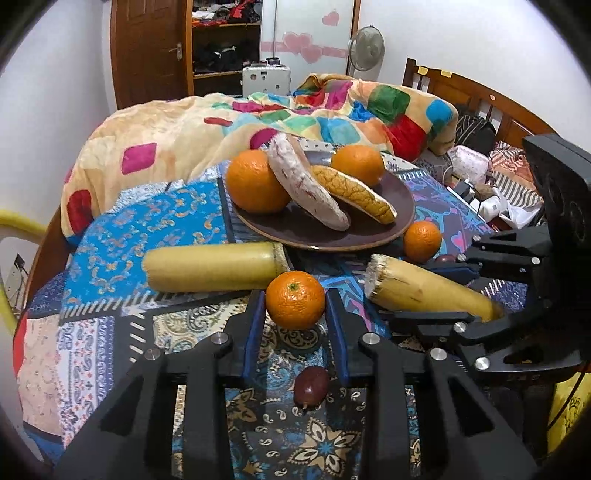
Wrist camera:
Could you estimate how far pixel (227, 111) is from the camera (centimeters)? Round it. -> It's about 65 cm away.
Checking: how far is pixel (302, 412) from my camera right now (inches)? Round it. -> Roughly 4 in.
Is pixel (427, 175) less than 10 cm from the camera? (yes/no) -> No
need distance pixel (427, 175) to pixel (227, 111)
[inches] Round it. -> I'd say 25 in.
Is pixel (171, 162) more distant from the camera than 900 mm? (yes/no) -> No
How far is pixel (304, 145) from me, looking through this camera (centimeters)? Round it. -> Maybe 44 cm.
